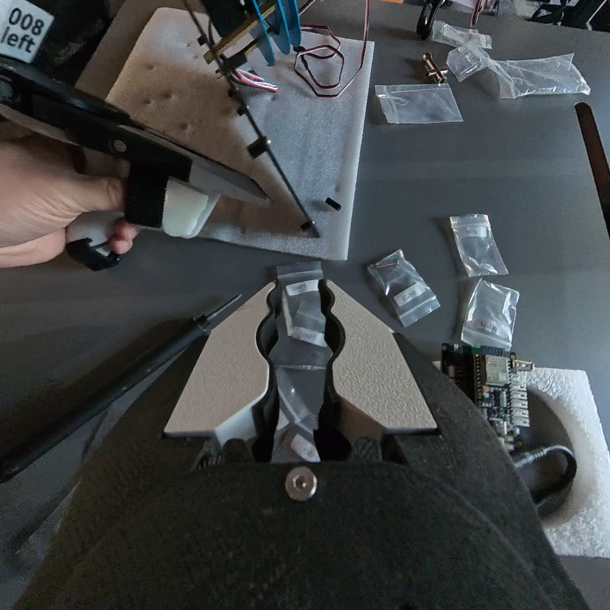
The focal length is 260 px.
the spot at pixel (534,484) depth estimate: 7.3 inches
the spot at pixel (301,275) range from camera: 8.9 inches
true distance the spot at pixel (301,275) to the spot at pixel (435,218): 5.8 inches
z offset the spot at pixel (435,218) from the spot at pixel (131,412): 7.3 inches
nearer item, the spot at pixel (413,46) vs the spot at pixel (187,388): the spot at pixel (187,388)
